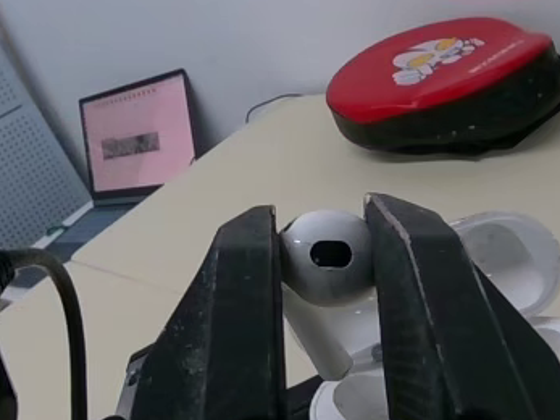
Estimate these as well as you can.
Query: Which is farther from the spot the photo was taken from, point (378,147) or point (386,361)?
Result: point (378,147)
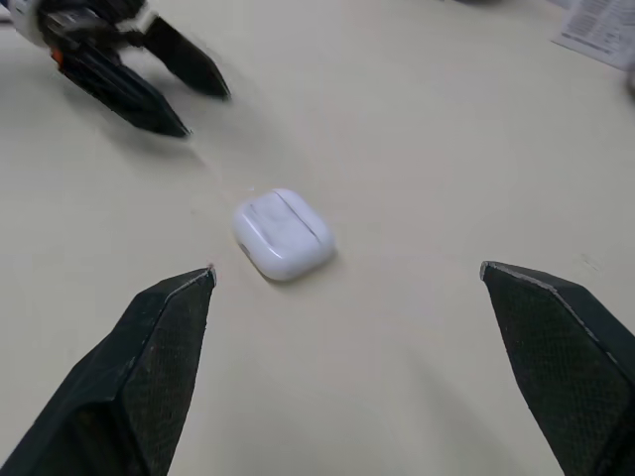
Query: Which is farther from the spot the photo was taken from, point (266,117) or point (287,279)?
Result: point (266,117)
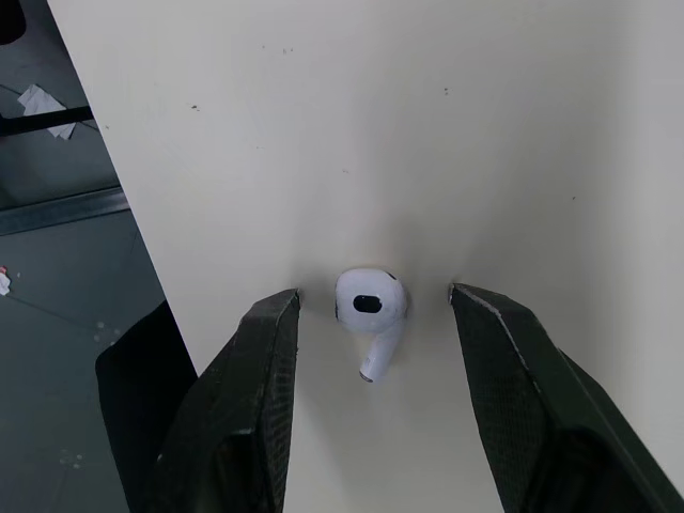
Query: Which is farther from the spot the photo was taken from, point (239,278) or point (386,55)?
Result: point (239,278)
